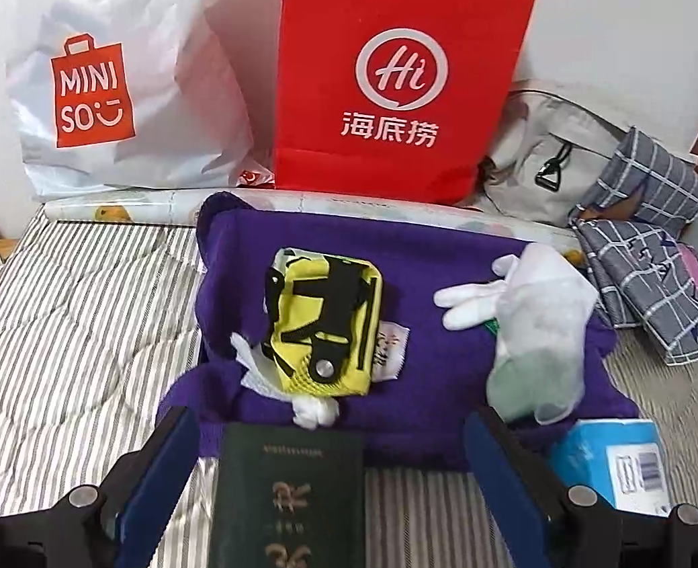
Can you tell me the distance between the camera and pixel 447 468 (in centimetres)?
26.5

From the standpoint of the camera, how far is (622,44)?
414 millimetres

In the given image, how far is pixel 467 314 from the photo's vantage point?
1.109 feet

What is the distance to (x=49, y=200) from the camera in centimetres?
34.8

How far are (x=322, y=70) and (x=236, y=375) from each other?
27.6cm

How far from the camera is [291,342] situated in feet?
0.903

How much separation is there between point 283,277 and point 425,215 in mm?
164

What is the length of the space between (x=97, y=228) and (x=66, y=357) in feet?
0.504

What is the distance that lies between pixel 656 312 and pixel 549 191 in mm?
189

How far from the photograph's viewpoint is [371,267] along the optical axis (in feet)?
1.009

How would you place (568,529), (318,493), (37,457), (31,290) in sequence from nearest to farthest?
(568,529) < (318,493) < (37,457) < (31,290)

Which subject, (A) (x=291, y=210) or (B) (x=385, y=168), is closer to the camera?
(A) (x=291, y=210)

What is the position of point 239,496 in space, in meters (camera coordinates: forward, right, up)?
(0.182, -0.054, -0.106)

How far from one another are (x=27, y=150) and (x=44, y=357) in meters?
0.221

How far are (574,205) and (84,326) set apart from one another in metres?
0.535

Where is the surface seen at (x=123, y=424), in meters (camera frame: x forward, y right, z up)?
(0.251, -0.160, -0.099)

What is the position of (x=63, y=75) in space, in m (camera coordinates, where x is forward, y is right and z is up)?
(0.268, -0.250, 0.190)

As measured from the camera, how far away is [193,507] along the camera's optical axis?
0.737 ft

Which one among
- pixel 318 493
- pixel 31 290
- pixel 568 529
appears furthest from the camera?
pixel 31 290

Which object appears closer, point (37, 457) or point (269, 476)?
point (269, 476)

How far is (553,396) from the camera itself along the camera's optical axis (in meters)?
0.277

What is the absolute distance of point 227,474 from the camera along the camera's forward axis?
0.623ft

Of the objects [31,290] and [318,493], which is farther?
[31,290]
